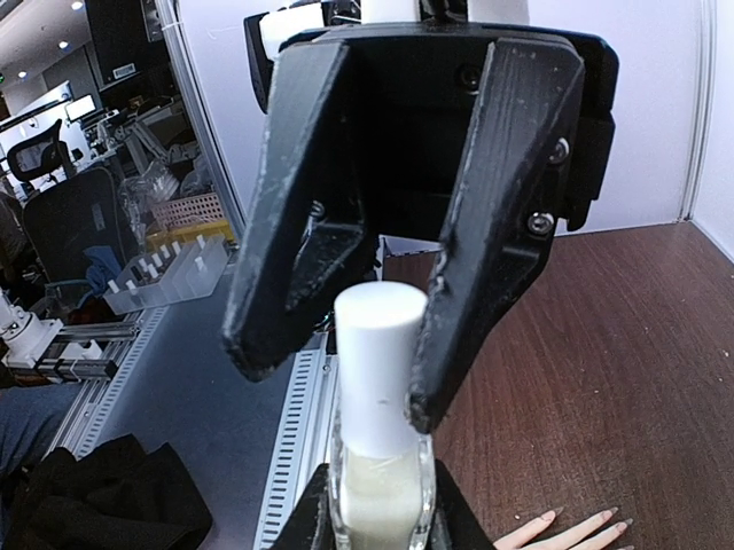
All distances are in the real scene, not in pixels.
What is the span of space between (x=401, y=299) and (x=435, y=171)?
6.5 centimetres

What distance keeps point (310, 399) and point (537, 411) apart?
299mm

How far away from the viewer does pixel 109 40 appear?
56.1cm

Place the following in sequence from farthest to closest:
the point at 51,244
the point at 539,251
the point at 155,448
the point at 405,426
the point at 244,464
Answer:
the point at 51,244 > the point at 155,448 > the point at 244,464 > the point at 539,251 > the point at 405,426

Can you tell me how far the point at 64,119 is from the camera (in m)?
2.75

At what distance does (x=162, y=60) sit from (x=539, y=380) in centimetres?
91.4

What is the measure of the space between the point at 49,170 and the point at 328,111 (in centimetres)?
147.1

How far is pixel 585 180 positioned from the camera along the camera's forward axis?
0.11 m

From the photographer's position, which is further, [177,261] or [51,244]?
[51,244]

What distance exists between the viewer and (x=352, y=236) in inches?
4.48

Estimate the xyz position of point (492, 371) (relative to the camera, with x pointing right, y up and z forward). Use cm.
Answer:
(16.1, -13.3, 49.2)

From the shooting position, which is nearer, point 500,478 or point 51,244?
point 500,478

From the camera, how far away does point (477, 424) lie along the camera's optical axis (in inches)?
17.06

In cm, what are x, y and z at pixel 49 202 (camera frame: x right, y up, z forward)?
(-118.4, 25.8, 107.3)

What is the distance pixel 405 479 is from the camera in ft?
0.21

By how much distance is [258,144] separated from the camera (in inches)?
27.44

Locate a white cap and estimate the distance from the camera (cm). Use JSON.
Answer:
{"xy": [376, 361], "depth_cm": 5.8}

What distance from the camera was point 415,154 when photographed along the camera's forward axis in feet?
0.37
